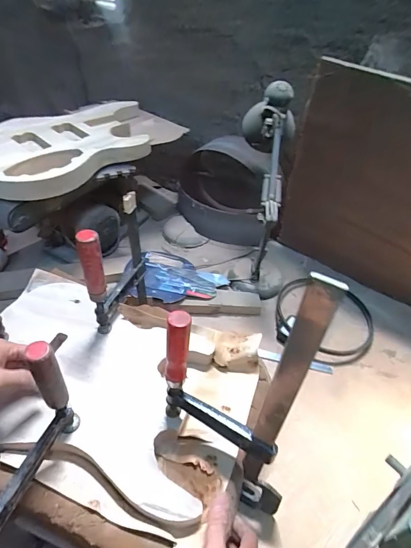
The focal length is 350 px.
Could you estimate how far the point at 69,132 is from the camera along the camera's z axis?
0.816 metres

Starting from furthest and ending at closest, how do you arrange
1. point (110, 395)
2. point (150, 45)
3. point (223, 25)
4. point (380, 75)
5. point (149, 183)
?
point (149, 183)
point (150, 45)
point (223, 25)
point (380, 75)
point (110, 395)

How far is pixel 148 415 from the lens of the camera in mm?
512

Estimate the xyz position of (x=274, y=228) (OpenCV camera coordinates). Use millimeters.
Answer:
(206, -136, 1041)

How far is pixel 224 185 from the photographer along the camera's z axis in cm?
117.6

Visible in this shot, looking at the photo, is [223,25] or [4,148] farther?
[223,25]

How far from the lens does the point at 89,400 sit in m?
0.528

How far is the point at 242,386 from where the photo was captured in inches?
22.03

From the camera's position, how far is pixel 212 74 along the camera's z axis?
1.010 meters

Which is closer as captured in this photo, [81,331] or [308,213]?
[81,331]

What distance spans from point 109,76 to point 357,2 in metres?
0.770

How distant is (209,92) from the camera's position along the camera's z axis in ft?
3.512

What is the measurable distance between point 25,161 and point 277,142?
509mm

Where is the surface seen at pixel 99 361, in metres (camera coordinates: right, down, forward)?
(-0.175, 0.145, 0.576)

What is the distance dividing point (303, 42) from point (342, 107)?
263mm

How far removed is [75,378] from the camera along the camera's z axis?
0.553m

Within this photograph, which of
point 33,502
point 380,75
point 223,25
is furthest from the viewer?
point 223,25

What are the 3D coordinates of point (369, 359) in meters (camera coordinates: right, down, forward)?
(0.356, 0.184, 0.753)

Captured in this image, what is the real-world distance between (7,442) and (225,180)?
935 mm

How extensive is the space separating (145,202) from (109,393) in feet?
2.386

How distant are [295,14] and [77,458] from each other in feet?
3.263

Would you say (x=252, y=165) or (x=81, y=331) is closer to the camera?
(x=81, y=331)

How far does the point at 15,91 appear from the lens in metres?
1.414
